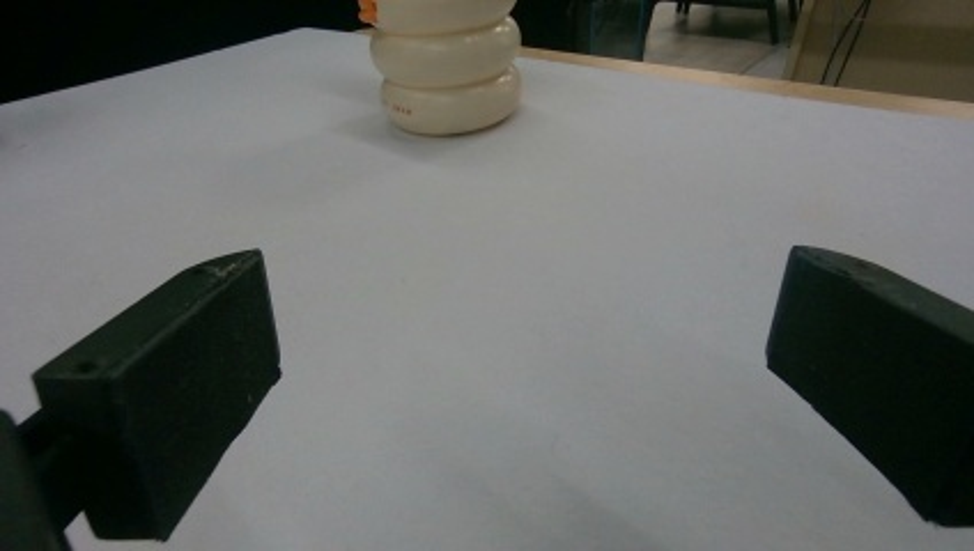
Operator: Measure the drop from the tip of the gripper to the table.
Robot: About 0.060 m.
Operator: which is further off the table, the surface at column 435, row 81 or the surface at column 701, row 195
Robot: The surface at column 435, row 81.
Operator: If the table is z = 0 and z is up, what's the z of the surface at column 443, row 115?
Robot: About 0.017 m.
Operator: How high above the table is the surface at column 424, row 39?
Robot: About 0.063 m.
